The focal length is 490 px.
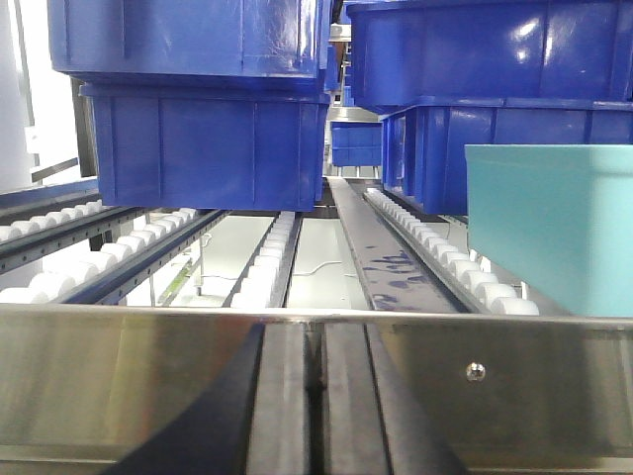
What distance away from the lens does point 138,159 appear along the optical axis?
71.1 centimetres

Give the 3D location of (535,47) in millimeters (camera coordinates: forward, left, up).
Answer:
(736, -344, 250)

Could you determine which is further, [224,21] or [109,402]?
[224,21]

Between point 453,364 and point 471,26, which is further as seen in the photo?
point 471,26

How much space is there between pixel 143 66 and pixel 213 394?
0.587 meters

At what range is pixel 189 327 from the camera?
0.218 m

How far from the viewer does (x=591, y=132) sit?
2.193ft

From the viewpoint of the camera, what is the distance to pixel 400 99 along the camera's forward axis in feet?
2.589

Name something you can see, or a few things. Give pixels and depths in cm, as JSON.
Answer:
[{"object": "steel rail", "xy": [514, 376], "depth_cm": 22.1}, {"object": "rollers", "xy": [268, 278], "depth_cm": 40.7}]

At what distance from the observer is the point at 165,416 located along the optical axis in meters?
0.216

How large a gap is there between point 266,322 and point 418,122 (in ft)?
2.023

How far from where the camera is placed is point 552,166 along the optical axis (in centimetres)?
31.7

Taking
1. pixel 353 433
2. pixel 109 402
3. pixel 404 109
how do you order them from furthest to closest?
1. pixel 404 109
2. pixel 109 402
3. pixel 353 433

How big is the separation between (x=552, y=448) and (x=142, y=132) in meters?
0.631

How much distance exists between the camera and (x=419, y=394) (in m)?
0.221

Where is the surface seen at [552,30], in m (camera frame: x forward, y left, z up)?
(0.725, -0.364, 0.273)

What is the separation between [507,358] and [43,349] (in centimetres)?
20.9

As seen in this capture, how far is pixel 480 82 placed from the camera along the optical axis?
759 mm
